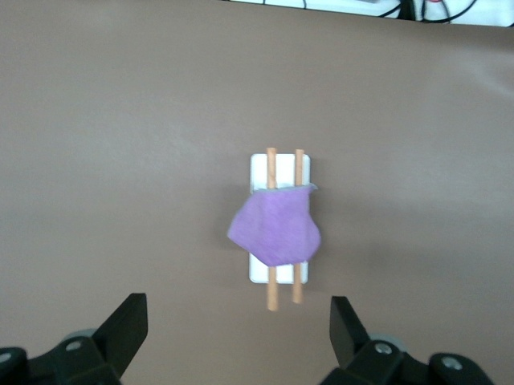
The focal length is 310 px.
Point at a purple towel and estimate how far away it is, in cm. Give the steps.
Pixel: (274, 226)
Edges: (228, 232), (314, 223)
Size in pixels = sqrt((314 - 228)**2 + (232 - 223)**2) = 86 px
Real size ~ 13.3 cm
Depth = focal length * real size / size in pixels = 310 * 13.3 / 86 = 47.9 cm
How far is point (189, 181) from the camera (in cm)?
57.8
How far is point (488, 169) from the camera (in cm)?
56.1
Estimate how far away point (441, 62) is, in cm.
55.6
